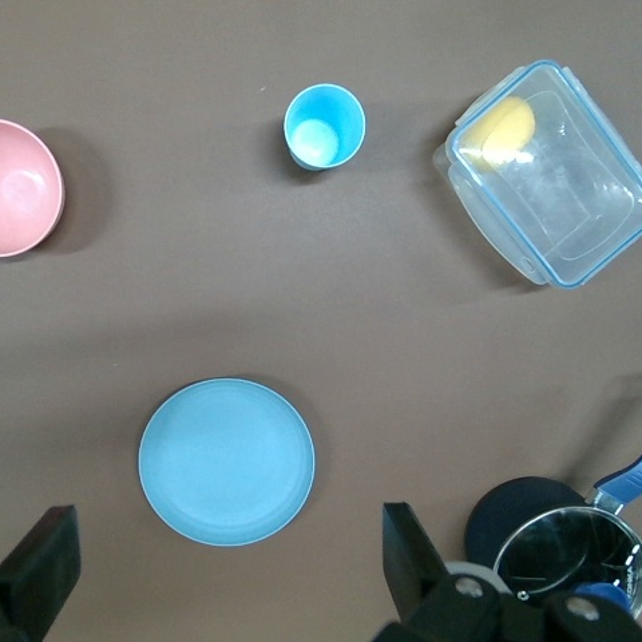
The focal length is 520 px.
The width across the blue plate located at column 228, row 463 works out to 20.2 centimetres.
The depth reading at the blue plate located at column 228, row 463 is 60.3 centimetres.
